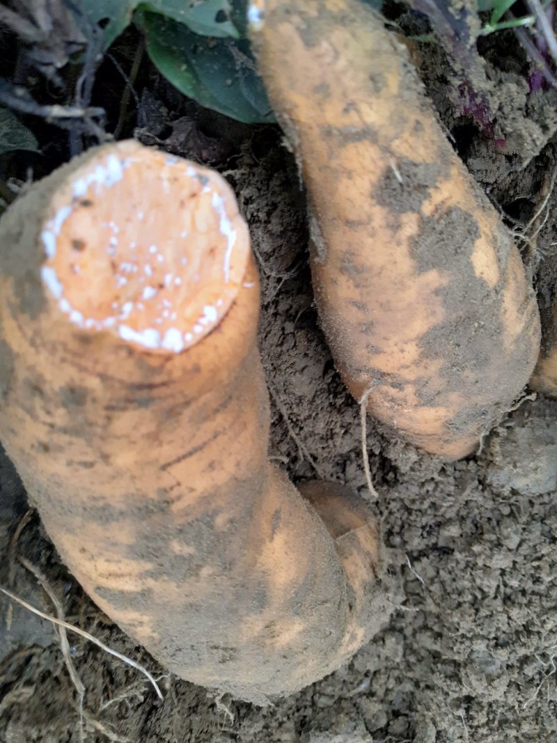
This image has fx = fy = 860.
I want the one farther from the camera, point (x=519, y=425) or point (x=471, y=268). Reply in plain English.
It's point (x=519, y=425).
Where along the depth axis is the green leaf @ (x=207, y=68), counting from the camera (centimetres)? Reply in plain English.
I'd estimate 21.5 cm.
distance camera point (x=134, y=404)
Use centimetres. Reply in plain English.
Around 17.3 cm.
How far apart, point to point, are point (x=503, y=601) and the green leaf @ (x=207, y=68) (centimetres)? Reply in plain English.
Roughly 19.3 cm in a straight line.
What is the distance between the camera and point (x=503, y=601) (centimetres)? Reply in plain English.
Point (x=503, y=601) sits about 28.7 cm away.
